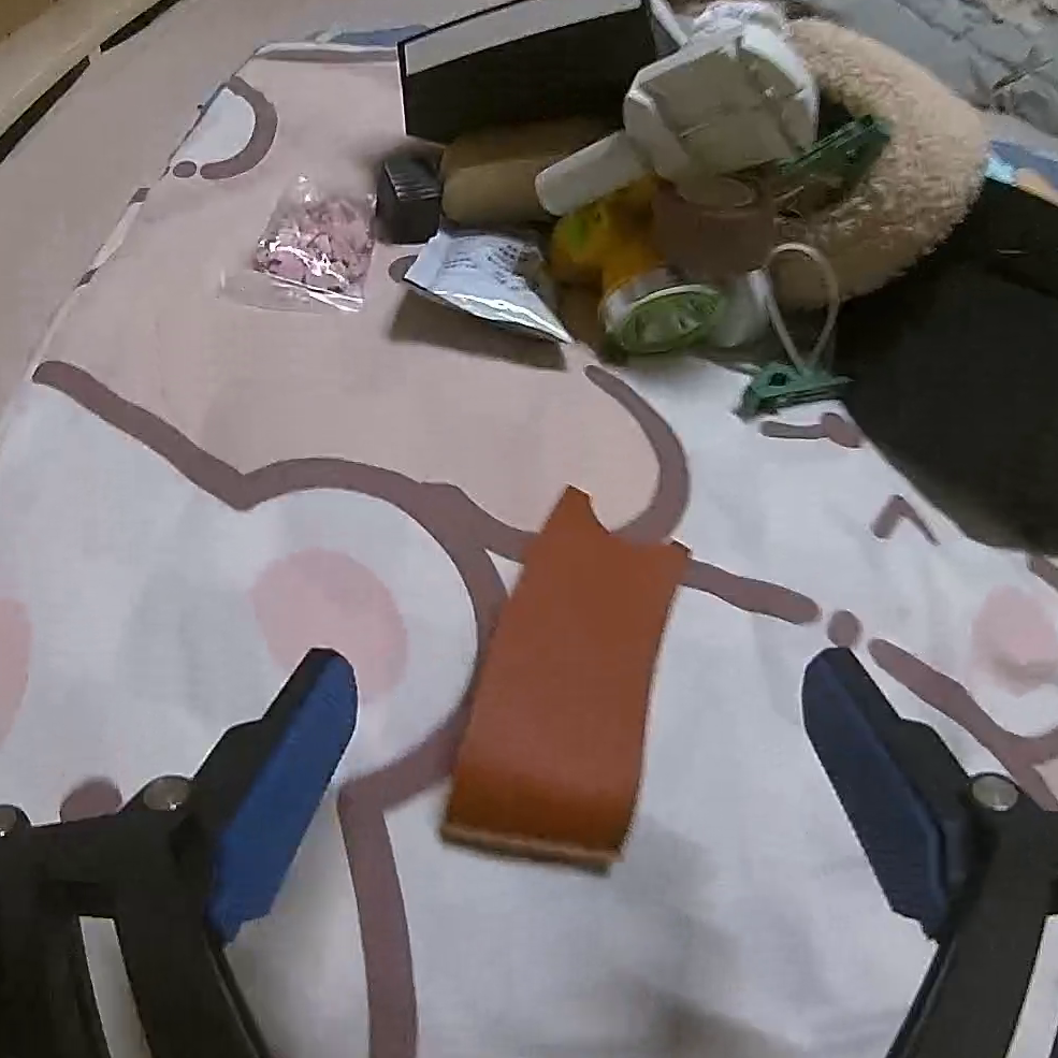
<question>If this photo were flipped top to bottom, which half would the green clip appear in, right or left?</question>
<answer>Right</answer>
<question>If someone looked at this image through the back of the sheet, on which side of the black cloth pouch would they see the green clip, left or right?</question>
<answer>Right</answer>
<question>Measured horizontally, which side edge of the photo is a shorter distance from the black cloth pouch: left or right?</question>
<answer>Right</answer>
